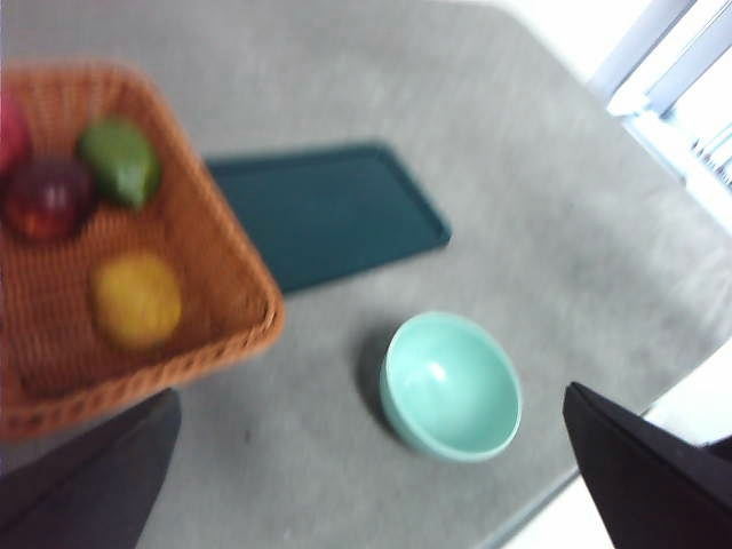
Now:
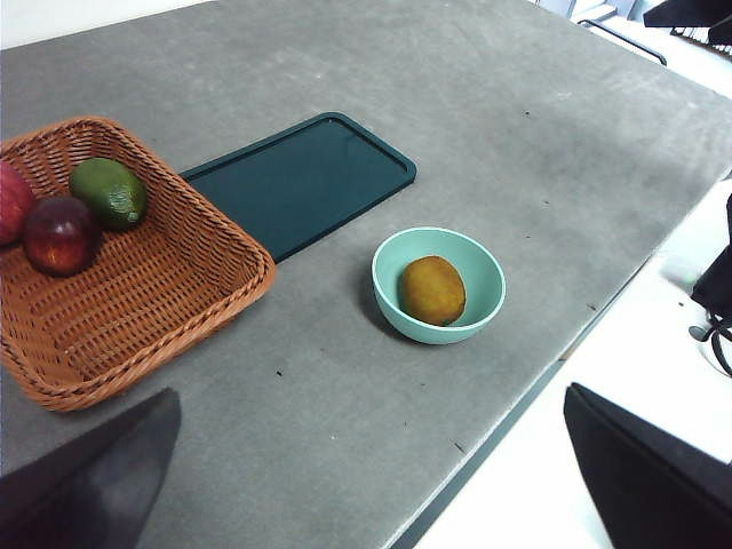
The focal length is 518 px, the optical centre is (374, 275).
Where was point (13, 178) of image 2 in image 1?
[14, 119]
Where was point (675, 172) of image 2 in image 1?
[693, 319]
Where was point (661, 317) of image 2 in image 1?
hidden
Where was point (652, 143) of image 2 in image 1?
[678, 281]
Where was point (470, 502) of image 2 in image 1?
out of view
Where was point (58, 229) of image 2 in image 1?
[49, 192]
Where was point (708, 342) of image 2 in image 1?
hidden
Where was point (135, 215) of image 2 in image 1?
[141, 199]
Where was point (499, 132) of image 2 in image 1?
[539, 219]
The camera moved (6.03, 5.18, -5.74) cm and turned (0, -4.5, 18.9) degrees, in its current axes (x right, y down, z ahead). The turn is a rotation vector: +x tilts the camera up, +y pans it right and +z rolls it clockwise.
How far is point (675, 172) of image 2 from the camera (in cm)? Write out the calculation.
Same point in image 1: (693, 319)
Lens distortion: small
Corrected for the turn = (693, 319) rotated by (0, 4.5, -18.9) degrees = (748, 203)
Shift in x = 748 - 675 = 73 px
Pixels from centre = 748 - 374 = 374 px
Depth = (focal length * move right - pixels from centre * move ahead) / shift = (518 * 6.03 - 374 * (-5.74)) / 73 = (3123.54 - (-2146.76)) / 73 = 5270.3 / 73 = 72.2 cm
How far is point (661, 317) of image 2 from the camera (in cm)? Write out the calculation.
Same point in image 1: hidden, so can't triangulate
Estimated depth ~ 53.7 cm
